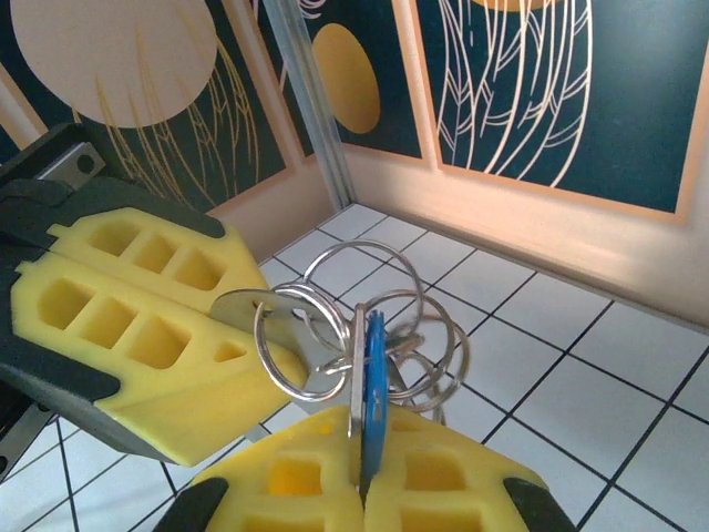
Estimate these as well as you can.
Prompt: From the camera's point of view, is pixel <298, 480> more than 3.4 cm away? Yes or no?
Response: yes

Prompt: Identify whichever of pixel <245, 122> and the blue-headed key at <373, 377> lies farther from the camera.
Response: pixel <245, 122>

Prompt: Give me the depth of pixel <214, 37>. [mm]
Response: 675 mm

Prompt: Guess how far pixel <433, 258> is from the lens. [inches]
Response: 26.1 in

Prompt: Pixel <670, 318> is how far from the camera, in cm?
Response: 47.7 cm

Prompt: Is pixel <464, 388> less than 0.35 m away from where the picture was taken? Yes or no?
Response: no

